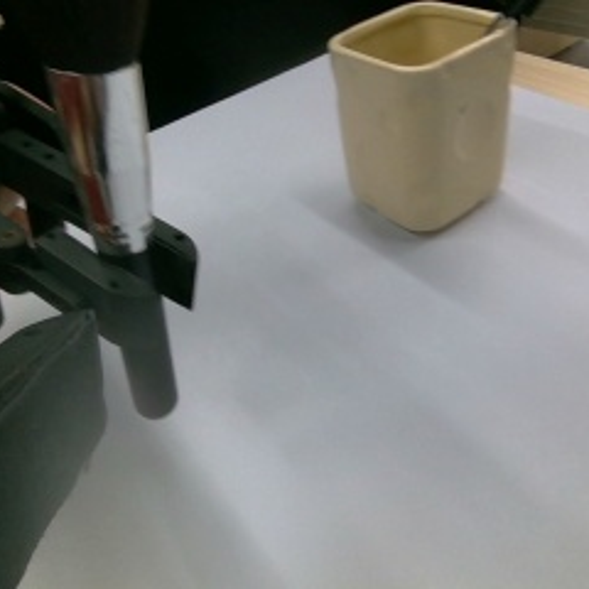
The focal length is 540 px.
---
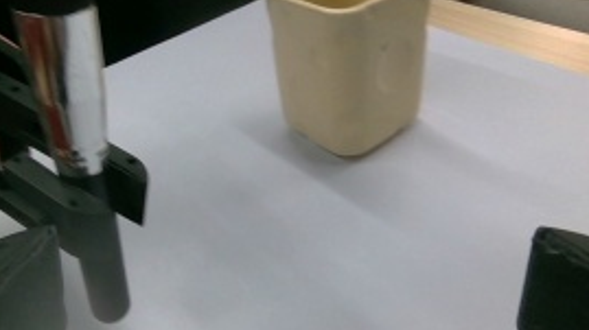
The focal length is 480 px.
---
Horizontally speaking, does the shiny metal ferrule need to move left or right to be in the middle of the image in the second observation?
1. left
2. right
2.
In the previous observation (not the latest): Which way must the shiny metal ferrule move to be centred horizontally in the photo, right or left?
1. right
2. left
1.
